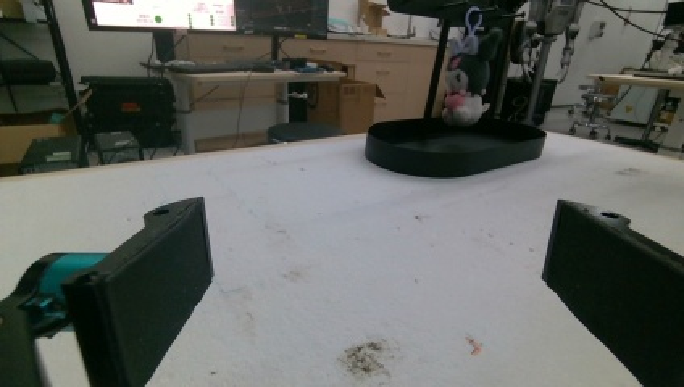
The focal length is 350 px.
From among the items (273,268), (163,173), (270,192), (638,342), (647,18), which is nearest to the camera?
(638,342)

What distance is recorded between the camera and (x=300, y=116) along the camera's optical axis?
2.398 metres

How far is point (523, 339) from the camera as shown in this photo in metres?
0.179

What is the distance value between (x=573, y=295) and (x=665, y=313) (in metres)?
0.022

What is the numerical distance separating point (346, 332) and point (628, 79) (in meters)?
2.390

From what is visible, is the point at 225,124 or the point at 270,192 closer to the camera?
the point at 270,192

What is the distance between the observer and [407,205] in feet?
1.062

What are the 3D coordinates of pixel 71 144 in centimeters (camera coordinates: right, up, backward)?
(-110.2, 20.1, -141.5)

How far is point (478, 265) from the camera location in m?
0.239

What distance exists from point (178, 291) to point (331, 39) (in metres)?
2.618

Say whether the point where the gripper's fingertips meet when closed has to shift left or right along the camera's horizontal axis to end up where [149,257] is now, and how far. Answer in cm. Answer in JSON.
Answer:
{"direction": "left", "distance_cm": 4.6}

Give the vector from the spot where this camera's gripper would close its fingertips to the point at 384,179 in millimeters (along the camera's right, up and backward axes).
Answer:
(37, 23, -269)

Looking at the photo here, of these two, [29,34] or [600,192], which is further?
[29,34]

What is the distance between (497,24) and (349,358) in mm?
539

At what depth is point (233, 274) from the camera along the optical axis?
0.712 feet

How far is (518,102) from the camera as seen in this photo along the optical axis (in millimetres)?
3252

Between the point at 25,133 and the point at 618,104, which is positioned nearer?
the point at 25,133

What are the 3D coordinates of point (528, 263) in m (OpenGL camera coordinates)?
(0.130, -0.049, -0.244)

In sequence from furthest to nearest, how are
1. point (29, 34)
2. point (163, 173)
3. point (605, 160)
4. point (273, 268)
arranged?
point (29, 34), point (605, 160), point (163, 173), point (273, 268)

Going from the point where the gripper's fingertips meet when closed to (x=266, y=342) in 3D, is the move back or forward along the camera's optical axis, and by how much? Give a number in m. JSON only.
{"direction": "forward", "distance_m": 0.057}

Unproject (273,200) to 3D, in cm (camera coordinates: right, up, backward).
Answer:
(-6.3, -0.6, -32.0)

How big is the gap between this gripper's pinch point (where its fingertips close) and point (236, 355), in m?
0.102

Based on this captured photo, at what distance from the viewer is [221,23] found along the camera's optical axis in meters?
1.629

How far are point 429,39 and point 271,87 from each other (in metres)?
1.897

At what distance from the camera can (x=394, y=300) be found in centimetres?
20.2

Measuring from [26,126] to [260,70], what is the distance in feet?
4.504

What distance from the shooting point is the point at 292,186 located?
0.354 meters
